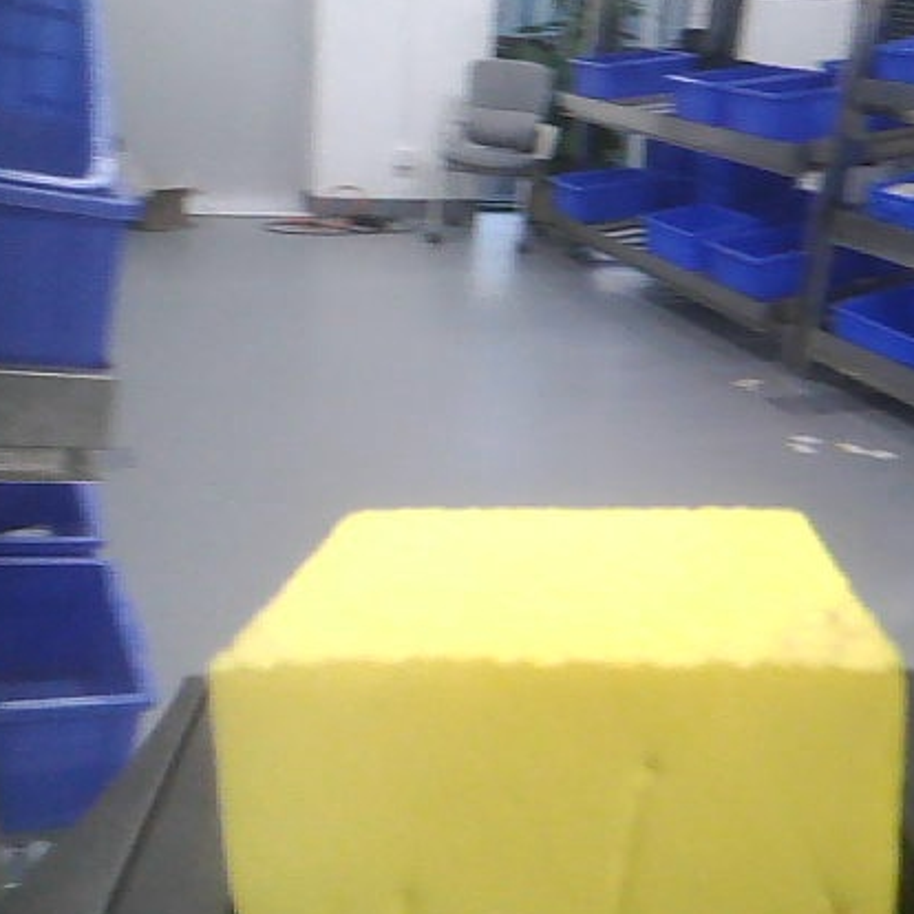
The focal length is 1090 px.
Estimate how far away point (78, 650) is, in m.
1.565
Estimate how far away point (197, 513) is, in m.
2.562
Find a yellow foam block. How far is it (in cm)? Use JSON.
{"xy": [559, 784], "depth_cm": 7.7}
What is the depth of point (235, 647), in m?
0.079
